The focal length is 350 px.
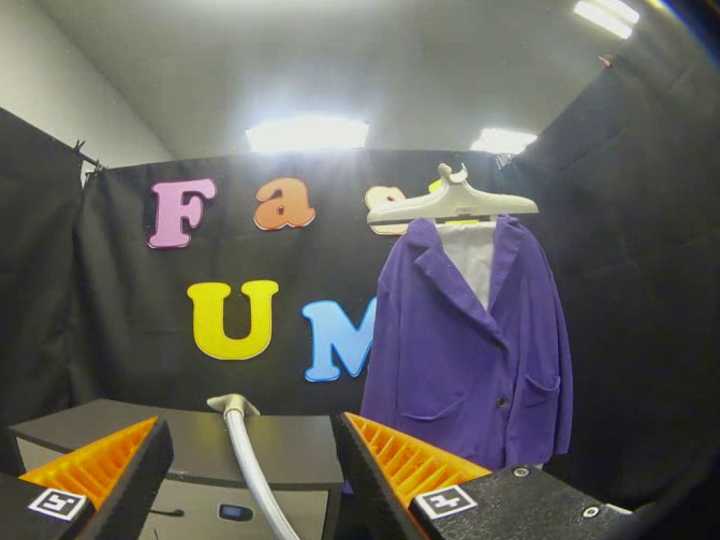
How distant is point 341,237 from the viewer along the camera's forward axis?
4.340 feet

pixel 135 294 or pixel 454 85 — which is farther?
pixel 454 85

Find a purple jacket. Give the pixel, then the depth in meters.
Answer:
[468, 353], 0.611 meters

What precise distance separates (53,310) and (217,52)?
2.027 meters

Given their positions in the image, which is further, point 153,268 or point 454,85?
point 454,85

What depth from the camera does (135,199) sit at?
3.810 feet

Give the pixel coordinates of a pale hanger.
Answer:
(453, 203)

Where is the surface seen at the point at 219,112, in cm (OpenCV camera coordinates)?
(-106.0, -150.7, 244.8)

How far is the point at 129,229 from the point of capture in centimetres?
111.2

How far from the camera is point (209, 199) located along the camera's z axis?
1258 millimetres

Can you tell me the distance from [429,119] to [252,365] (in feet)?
9.622

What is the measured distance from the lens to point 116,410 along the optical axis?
21.43 inches

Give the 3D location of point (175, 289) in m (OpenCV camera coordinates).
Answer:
(-0.645, 0.081, 1.115)

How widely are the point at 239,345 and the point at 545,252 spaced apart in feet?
3.890

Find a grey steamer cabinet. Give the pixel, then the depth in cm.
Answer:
[202,505], 33.1 cm

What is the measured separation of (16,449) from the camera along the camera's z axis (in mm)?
290

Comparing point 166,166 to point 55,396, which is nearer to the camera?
point 55,396

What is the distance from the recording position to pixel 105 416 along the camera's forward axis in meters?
0.505

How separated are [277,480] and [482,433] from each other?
383 millimetres

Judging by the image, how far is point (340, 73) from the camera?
7.424 feet
